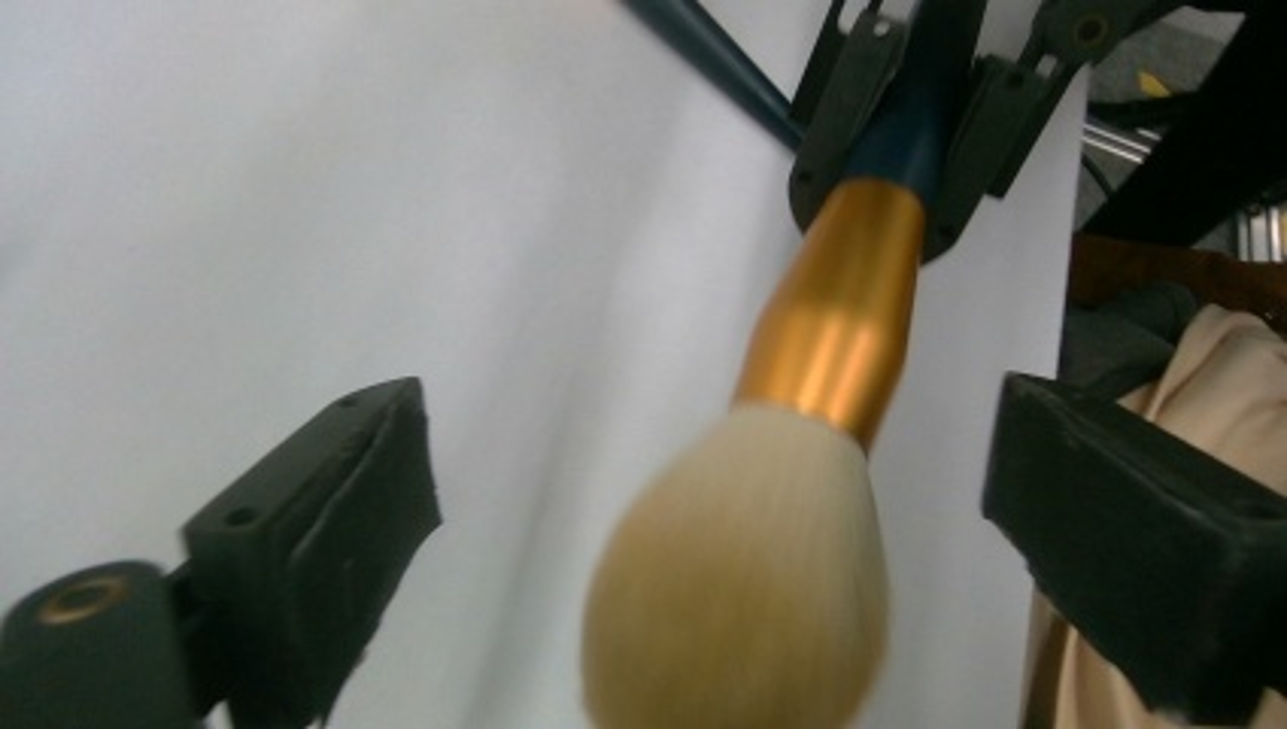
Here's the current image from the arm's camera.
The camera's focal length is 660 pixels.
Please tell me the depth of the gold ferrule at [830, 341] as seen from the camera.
That's 9.7 centimetres.
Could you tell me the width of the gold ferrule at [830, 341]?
Best guess: 2.0 centimetres.
